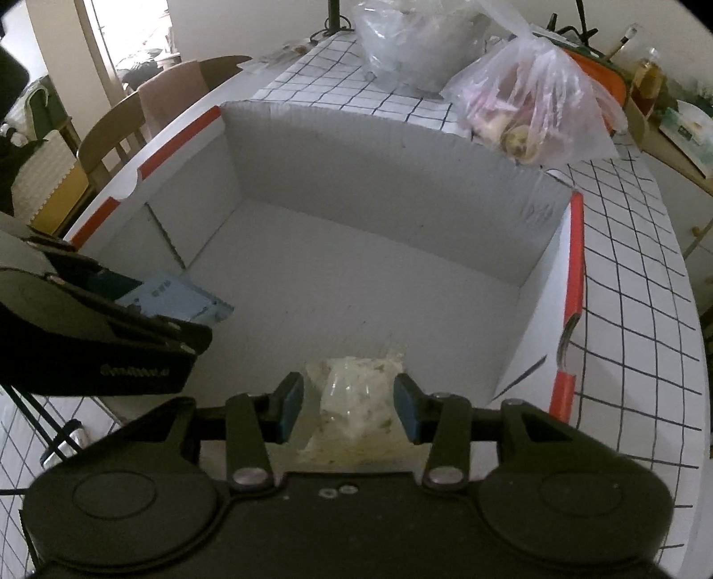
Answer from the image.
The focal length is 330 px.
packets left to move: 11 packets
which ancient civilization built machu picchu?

the inca

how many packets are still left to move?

11 packets

Between the spot at (188, 157) and the spot at (391, 241), which is at greater depth?

The spot at (391, 241)

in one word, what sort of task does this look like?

packing

What distance is there between the checked table near (624, 249) and the spot at (391, 241)?

266 millimeters

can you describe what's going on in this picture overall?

a black gripper is reaching into an open white cardboard box with red edges, with a pale, shiny packet between its fingers. another dark device pokes in from the left next to a light blue packet. the box is on a table with a white and black grid pattern, and there are plastic bags behind it.

